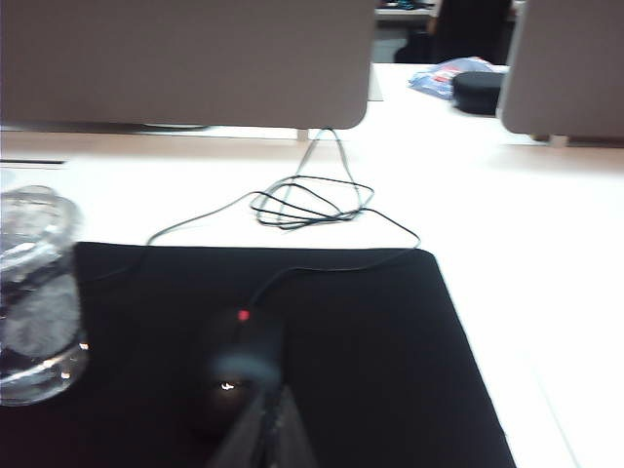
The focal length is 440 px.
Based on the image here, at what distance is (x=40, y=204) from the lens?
0.833ft

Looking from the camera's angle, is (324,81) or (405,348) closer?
(405,348)

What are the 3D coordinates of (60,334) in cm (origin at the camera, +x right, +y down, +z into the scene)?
(-15.1, 6.0, 26.2)

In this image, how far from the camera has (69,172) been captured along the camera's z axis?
592 millimetres

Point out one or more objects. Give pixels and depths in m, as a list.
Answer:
- black mouse [235, 366]: 0.258 m

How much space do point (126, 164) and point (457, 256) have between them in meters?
0.460

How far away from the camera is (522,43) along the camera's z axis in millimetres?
625

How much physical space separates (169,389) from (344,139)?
1.741 feet

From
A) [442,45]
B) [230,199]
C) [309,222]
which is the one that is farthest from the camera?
[442,45]

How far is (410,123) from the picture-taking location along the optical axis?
80.9 cm

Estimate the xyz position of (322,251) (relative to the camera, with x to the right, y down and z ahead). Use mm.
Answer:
(4, 18, 423)

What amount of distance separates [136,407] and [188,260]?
0.160 meters

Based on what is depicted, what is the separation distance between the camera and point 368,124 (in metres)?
0.800

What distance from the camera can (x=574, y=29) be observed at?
23.98 inches

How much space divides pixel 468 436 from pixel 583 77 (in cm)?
59.5

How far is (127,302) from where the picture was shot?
0.351m

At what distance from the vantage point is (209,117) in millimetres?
702

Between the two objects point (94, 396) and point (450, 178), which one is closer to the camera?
point (94, 396)
